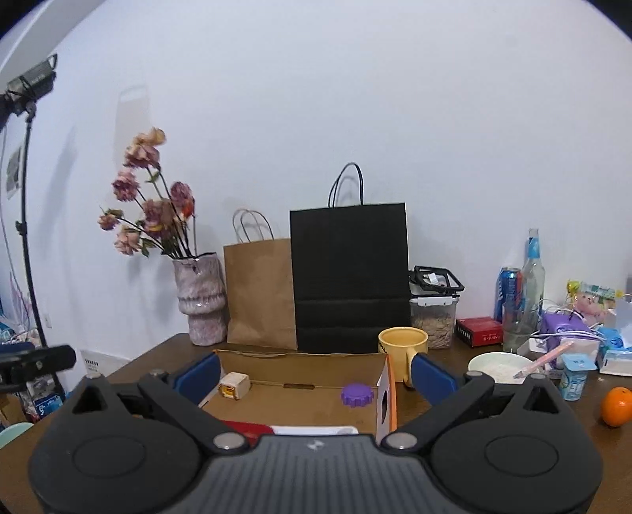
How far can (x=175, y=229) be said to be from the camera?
66.1 cm

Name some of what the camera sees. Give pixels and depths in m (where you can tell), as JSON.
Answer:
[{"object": "open cardboard box", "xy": [300, 366], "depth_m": 0.515}, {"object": "purple gear-shaped cap", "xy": [356, 394], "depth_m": 0.455}, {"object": "orange", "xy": [616, 406]}, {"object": "small cream cube", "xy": [234, 386], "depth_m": 0.478}]

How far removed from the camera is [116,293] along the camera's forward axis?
0.940m

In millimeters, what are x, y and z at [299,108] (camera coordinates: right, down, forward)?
(-47, -459, 663)

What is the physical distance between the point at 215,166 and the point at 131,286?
1.777 feet

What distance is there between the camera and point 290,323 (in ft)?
2.284

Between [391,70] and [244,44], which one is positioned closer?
[391,70]

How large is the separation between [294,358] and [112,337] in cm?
95.7

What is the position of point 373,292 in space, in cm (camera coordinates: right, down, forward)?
(11.8, 1.5, 61.3)

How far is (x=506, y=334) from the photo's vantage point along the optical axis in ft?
1.767

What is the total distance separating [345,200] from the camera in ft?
2.276

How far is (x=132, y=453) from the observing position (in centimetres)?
4.4

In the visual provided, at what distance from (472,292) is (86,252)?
1.399 meters

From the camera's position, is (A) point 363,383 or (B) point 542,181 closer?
(A) point 363,383

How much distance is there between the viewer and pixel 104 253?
916 mm

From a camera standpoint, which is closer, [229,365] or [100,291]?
[229,365]

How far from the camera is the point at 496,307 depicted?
0.651m

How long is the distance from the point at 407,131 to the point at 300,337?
22.09 inches
